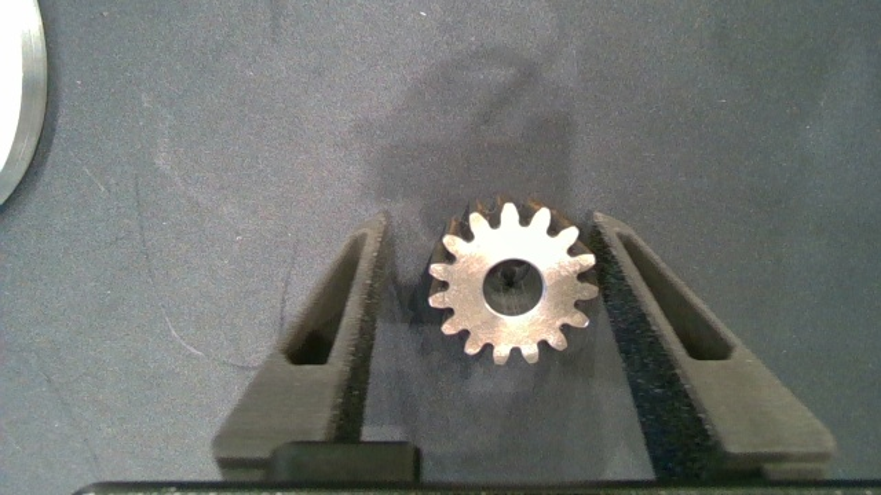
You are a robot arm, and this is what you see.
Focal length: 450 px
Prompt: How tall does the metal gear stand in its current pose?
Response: Approx. 2.7 cm

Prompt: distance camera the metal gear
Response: Approx. 10.9 cm

